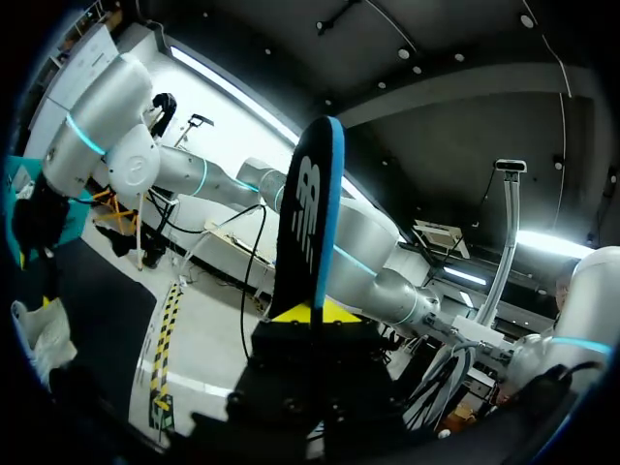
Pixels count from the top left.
Query: From where the camera stands, is the point at (198,269) or the point at (362,56) closer?
A. the point at (198,269)
B. the point at (362,56)
Result: B
Query: Which is further into the scene, the point at (365,75) or the point at (250,318)?
A. the point at (365,75)
B. the point at (250,318)
Result: B
Query: How far into the scene is the point at (230,146), counting from the camera?
A. 5.1 m
B. 2.7 m
Result: B
Query: Check whether the distance from the camera to the point at (384,133) exceeds 2 m.
A. Yes
B. No
Result: A
Query: Does the point at (452,294) sit beyond the 2 m mark from the camera?
A. No
B. Yes
Result: B
